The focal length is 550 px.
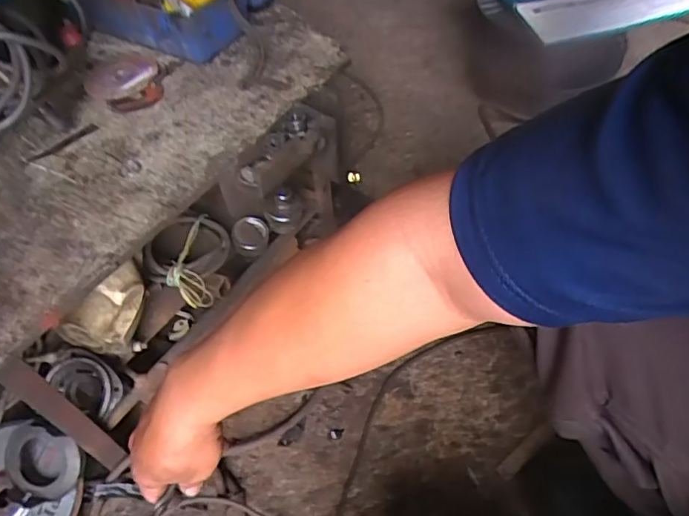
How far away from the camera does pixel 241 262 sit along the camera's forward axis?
2.655 ft

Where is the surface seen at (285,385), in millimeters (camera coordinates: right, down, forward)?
(-40, 87, 378)

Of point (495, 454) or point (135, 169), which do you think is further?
point (495, 454)

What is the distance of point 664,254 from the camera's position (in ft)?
0.701

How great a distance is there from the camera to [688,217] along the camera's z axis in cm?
20.4

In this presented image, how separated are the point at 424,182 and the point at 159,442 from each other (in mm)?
294

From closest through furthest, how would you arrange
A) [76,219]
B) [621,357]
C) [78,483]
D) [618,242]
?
1. [618,242]
2. [621,357]
3. [76,219]
4. [78,483]

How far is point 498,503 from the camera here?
24.88 inches

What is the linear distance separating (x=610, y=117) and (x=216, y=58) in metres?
0.574

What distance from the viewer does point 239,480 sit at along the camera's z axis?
26.37 inches

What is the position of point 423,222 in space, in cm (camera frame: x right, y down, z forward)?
(4.2, -1.9, 29.1)

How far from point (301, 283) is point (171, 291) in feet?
1.412

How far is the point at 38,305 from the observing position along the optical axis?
478mm

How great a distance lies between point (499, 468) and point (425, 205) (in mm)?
473

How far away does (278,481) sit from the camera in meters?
0.667

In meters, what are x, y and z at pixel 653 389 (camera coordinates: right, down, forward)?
(0.162, 0.069, 0.290)

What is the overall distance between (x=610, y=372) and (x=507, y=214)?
11.3 cm

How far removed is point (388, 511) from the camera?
63.7 cm

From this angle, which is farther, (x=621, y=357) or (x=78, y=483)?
(x=78, y=483)

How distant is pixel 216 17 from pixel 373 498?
23.42 inches

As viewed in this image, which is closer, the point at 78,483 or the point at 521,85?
the point at 78,483

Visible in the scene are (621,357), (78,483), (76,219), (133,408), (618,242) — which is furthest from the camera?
(133,408)

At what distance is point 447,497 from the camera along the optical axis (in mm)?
642
